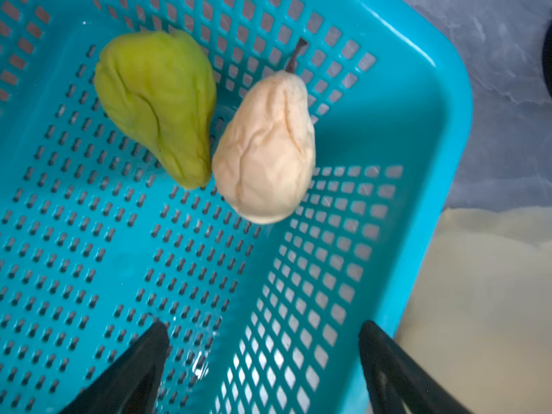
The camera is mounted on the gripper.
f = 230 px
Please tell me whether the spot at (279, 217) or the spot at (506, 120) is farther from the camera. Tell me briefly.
The spot at (506, 120), I'd say.
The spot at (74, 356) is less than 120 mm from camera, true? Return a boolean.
false
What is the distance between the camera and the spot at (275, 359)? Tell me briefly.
I'd say 145 mm.
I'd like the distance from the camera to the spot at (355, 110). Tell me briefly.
Estimated at 145 mm.
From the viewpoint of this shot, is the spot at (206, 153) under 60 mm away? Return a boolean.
false
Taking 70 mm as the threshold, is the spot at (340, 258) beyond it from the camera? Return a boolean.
true
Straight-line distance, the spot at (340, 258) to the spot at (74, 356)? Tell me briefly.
The distance is about 197 mm.
